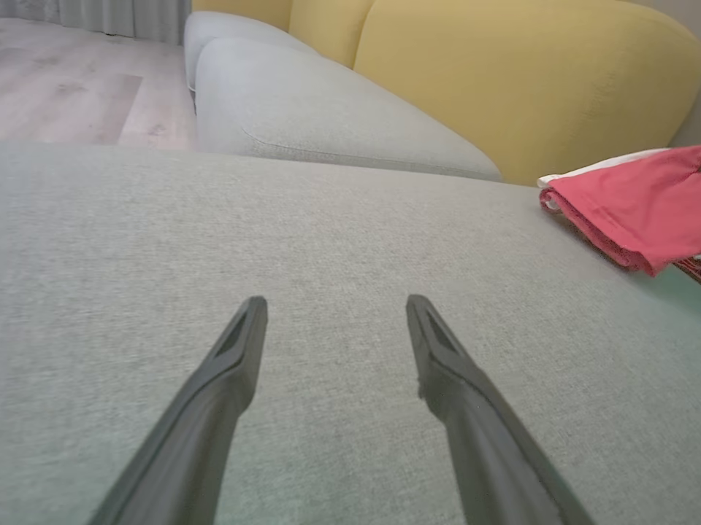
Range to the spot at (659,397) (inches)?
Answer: 8.3 inches.
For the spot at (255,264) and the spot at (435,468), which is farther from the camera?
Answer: The spot at (255,264).
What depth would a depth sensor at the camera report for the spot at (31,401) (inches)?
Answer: 4.5 inches.
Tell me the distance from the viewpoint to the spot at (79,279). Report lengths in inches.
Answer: 6.4 inches.
